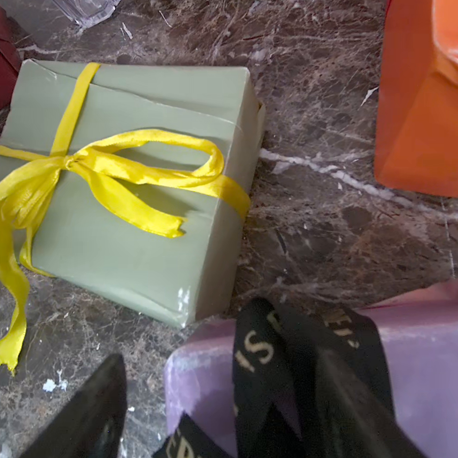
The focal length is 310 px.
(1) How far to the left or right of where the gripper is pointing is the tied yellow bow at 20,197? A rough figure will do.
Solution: 4 inches left.
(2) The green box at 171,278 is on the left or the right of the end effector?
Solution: Left.
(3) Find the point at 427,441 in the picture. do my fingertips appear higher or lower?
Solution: Higher.
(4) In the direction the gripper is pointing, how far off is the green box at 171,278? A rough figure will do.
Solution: 2 inches.
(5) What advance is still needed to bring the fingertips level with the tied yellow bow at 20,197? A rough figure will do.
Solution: 4 inches.
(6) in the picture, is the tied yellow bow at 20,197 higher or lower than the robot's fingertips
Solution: Higher.
